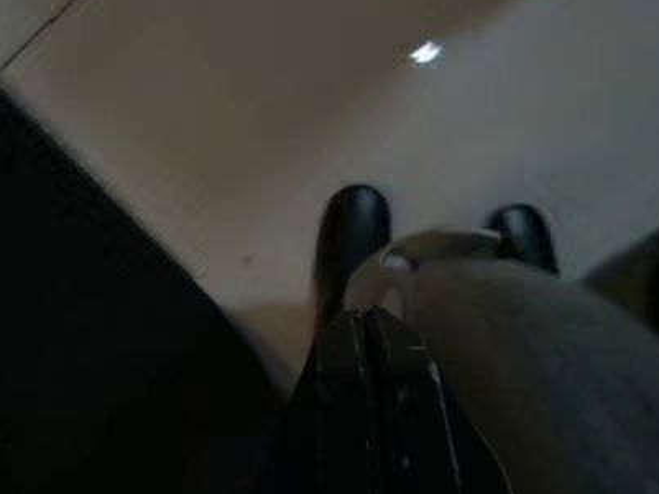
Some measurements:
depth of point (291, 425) 8.2 cm
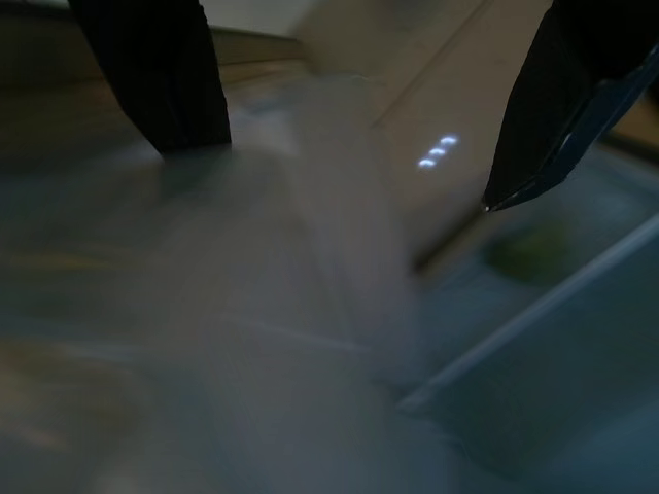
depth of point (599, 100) 6.8 cm
